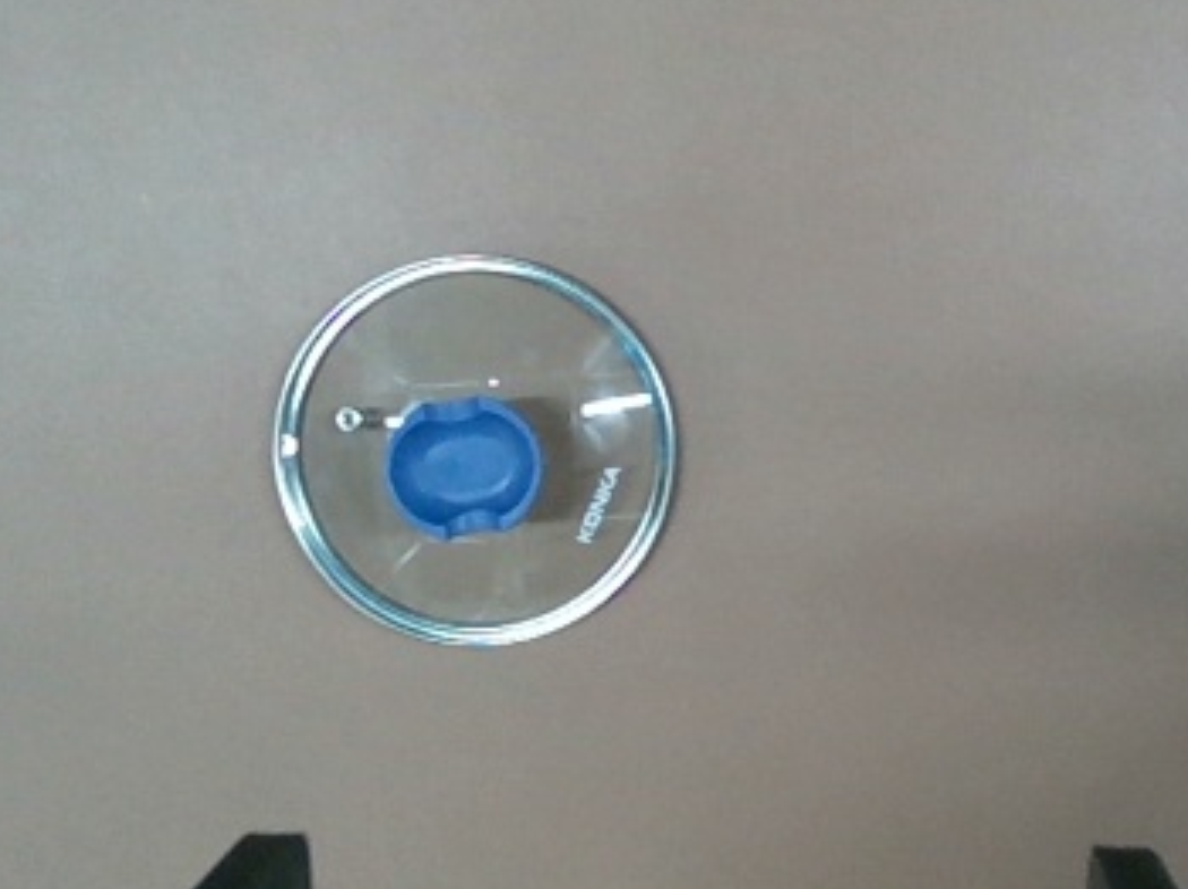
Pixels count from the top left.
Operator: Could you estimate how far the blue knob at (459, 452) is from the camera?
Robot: roughly 537 mm
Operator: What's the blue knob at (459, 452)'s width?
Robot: roughly 63 mm
